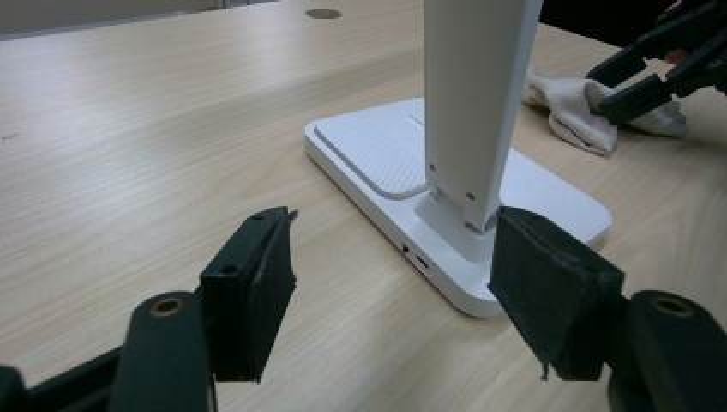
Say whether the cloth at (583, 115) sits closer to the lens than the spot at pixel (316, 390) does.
no
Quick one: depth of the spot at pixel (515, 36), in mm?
about 98 mm
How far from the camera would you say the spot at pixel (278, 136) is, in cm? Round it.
about 28 cm
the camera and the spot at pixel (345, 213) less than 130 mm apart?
no
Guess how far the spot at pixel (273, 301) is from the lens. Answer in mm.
about 83 mm
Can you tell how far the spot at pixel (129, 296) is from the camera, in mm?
about 171 mm
